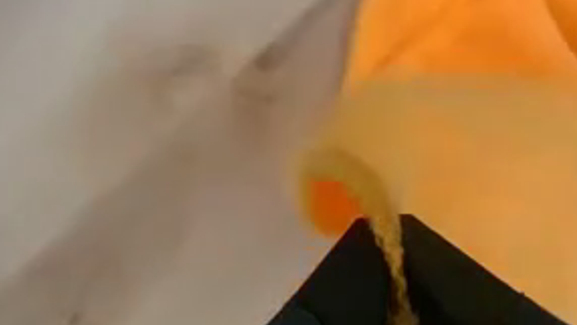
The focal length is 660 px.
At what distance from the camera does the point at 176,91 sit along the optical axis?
252 mm

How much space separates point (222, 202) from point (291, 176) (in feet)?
0.098

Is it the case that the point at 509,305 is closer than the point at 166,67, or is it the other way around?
the point at 509,305

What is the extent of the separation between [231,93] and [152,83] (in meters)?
0.030

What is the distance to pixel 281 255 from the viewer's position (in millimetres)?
276

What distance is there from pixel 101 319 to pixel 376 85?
142 millimetres

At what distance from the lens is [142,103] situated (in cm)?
25.0

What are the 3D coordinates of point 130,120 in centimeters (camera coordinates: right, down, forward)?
(-5.9, -1.6, 25.0)

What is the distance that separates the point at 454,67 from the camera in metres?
0.263

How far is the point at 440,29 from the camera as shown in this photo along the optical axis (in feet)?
0.853

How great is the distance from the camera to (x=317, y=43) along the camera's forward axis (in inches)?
10.31

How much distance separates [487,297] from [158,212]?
0.655ft

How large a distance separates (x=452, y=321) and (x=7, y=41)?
0.211 metres

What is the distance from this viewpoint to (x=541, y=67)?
0.268m

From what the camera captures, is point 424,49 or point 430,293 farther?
point 424,49

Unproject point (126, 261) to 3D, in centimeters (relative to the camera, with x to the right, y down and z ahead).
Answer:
(-6.3, 3.8, 26.0)

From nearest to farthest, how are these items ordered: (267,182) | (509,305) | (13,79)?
(509,305) < (13,79) < (267,182)

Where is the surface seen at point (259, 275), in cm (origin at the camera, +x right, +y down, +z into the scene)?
(-1.2, 4.7, 27.5)

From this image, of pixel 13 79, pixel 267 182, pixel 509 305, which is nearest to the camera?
pixel 509 305

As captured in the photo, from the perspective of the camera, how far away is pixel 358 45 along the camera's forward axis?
0.261 m

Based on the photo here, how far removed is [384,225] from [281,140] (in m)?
0.168

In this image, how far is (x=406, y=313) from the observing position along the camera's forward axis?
0.087 metres

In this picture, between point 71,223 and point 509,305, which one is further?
point 71,223
